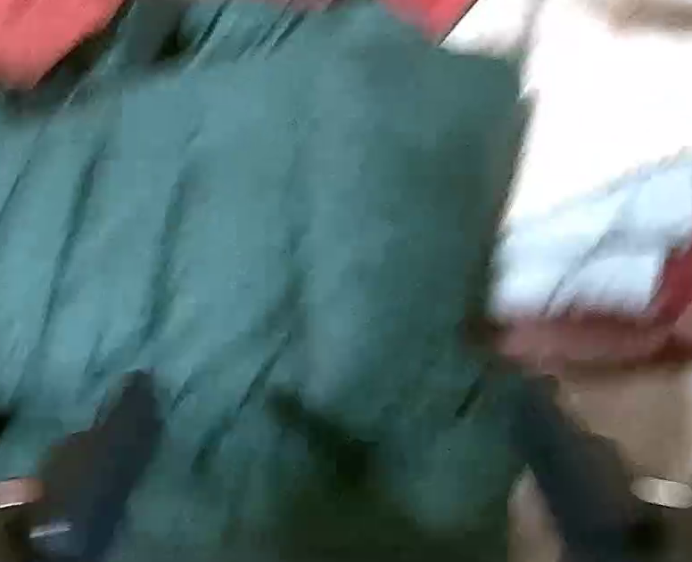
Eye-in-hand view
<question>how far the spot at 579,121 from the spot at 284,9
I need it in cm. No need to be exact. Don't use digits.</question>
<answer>sixteen centimetres</answer>
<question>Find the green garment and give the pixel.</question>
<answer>188,246</answer>
